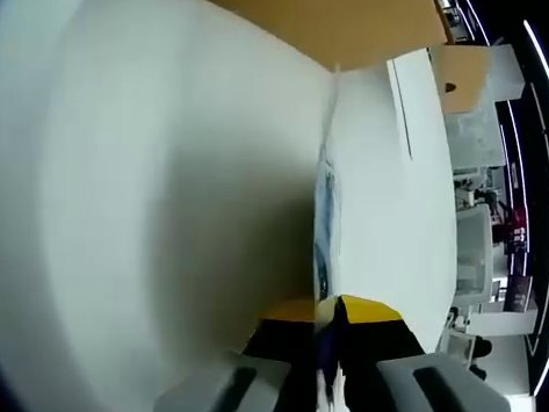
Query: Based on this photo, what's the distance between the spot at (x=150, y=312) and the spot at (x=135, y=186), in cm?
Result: They're about 4.6 cm apart.
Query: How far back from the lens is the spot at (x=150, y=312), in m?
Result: 0.078 m or so.
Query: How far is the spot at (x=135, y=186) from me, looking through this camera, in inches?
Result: Its depth is about 3.1 in.
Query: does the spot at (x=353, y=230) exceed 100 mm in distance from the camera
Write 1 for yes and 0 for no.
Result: 1
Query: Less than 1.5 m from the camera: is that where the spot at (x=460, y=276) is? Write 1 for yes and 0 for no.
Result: 1
